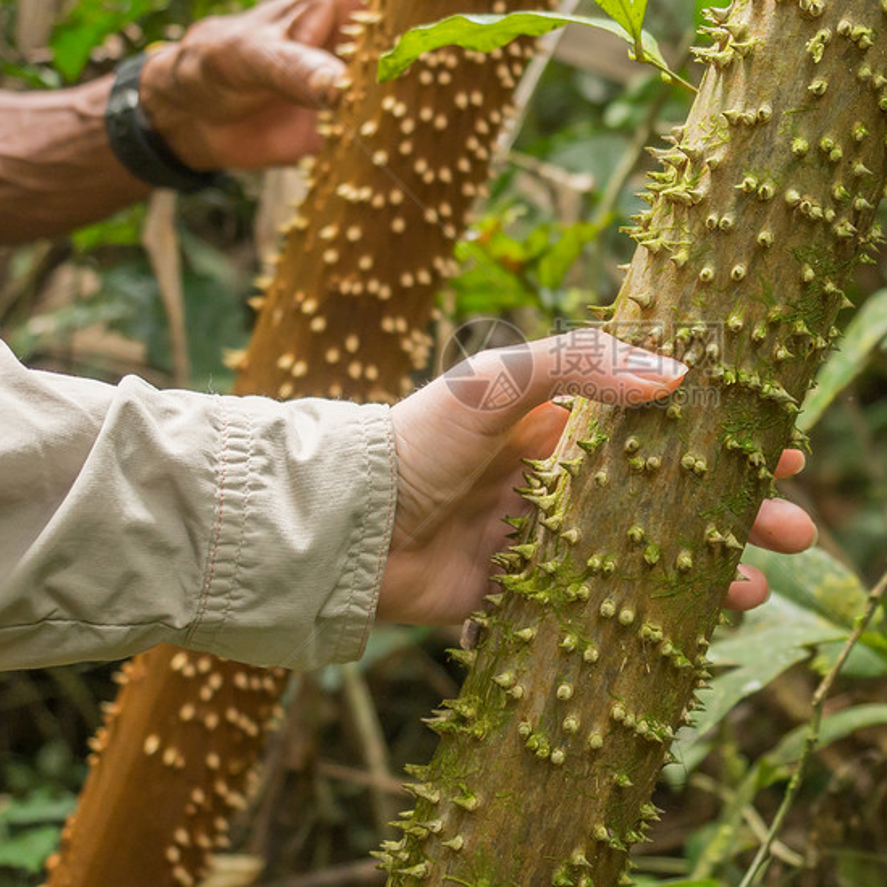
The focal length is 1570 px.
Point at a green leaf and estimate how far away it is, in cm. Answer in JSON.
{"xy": [496, 37], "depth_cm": 71.8}
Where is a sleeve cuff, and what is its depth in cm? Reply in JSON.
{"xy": [298, 530], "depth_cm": 65.7}
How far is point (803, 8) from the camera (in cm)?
62.5
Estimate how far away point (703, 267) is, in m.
0.630
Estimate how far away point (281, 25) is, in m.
1.045
